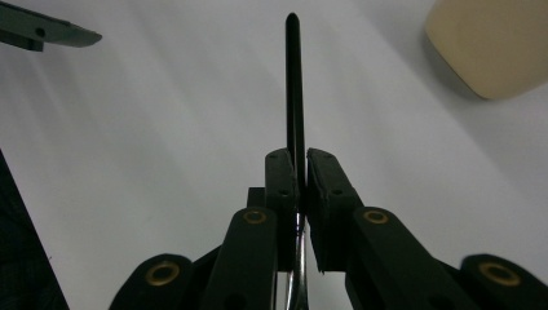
direct distance the stick at pixel <294, 83>–the cup at pixel <498, 44> - 13.1 centimetres
pixel <387, 111> ↔ pixel <284, 159> distance - 13.4 centimetres
depth margin the cup at pixel <498, 44> over the stick at pixel <294, 83> - 5.0 centimetres
foreground pick, pixel <20, 283> vs pixel <387, 111> - Pixel <387, 111>
